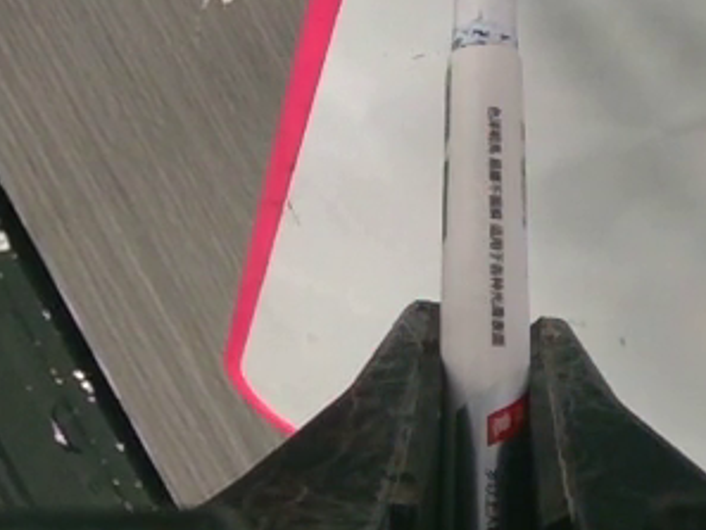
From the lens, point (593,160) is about 18.4 cm away.
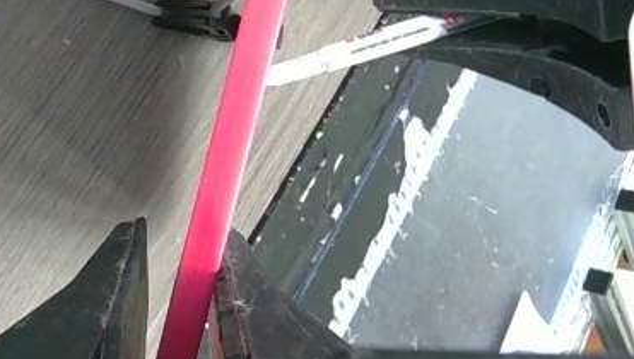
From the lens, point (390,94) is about 54.8 cm away.
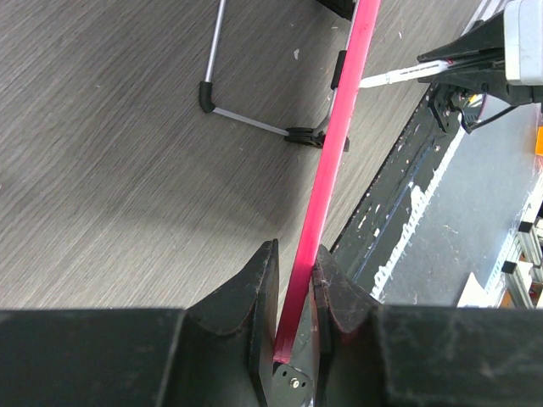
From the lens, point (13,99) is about 24.4 cm away.
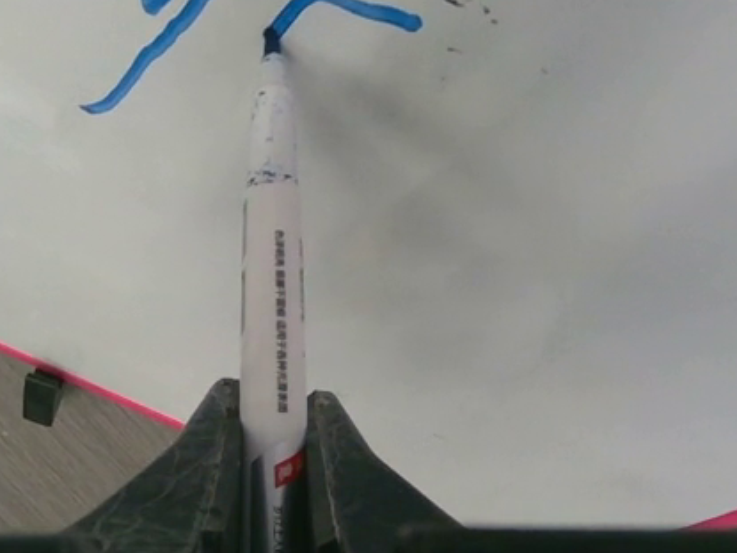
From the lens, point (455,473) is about 27.3 cm away.
